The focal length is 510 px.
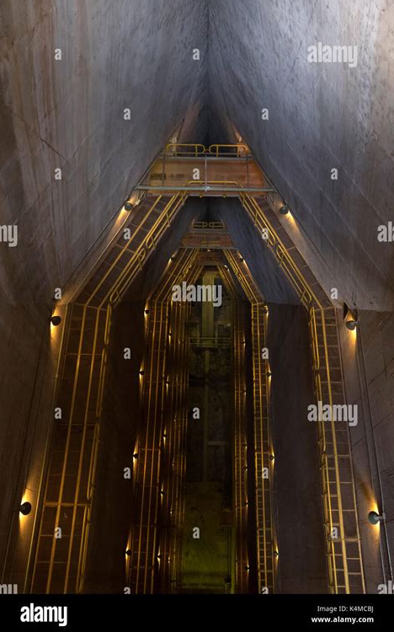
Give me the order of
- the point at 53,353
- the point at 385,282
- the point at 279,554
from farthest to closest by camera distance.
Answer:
the point at 279,554 > the point at 53,353 > the point at 385,282

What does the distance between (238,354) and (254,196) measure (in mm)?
15390

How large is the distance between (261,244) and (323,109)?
8.54 m

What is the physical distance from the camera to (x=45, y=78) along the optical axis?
7.11 meters

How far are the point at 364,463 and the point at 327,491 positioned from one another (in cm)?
140

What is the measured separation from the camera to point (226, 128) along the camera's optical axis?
17.2 meters

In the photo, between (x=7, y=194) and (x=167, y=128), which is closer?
(x=7, y=194)

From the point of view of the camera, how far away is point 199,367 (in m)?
30.9

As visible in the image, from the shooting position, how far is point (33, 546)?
11067mm

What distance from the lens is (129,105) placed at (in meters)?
10.7

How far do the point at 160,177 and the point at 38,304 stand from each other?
5768mm

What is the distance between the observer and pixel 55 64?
23.9 feet

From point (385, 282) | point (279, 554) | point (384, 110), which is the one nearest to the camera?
point (384, 110)

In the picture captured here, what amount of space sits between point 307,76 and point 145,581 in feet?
56.6

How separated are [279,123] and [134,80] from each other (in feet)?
10.4

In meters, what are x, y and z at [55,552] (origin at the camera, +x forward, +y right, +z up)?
(11.36, -3.11, -5.21)

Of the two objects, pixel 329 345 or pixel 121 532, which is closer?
pixel 329 345

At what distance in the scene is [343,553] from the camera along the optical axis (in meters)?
11.2

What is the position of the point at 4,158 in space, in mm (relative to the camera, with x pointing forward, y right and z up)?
(6877, -2570, 2098)

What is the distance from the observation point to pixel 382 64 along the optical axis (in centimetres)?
618

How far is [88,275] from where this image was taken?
547 inches

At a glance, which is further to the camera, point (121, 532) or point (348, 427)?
point (121, 532)

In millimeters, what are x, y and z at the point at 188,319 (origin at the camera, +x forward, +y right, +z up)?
(31563, -542, -231)
